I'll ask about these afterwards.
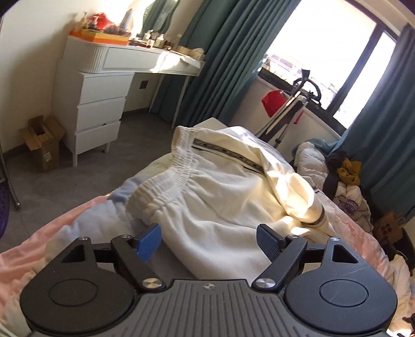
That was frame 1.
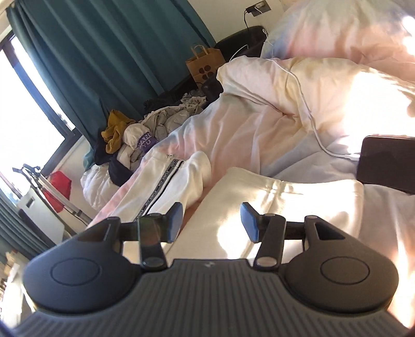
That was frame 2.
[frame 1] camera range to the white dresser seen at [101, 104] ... 92.1 cm.
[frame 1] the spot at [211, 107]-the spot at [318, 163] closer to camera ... The spot at [318, 163].
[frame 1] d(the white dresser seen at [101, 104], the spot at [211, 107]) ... 111.0 cm.
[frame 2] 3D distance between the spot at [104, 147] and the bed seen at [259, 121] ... 105.0 cm.
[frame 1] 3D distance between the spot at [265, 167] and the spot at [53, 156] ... 120.1 cm.
